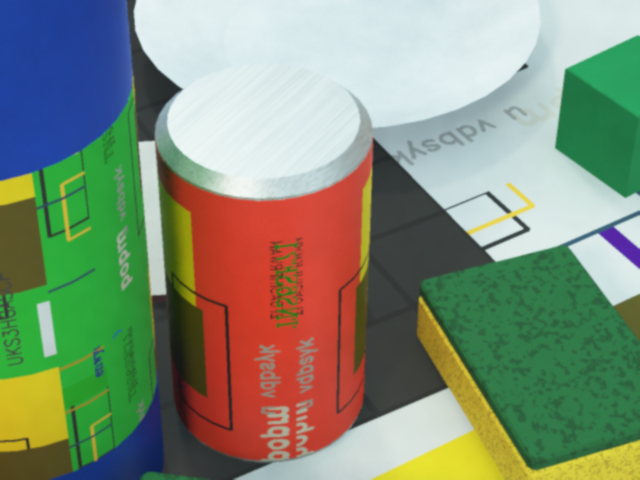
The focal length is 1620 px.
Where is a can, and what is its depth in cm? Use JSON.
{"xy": [266, 258], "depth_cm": 48.2}
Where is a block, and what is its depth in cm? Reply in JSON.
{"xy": [604, 116], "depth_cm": 64.5}
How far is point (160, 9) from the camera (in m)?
0.726
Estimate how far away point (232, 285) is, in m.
0.491
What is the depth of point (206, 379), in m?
0.524
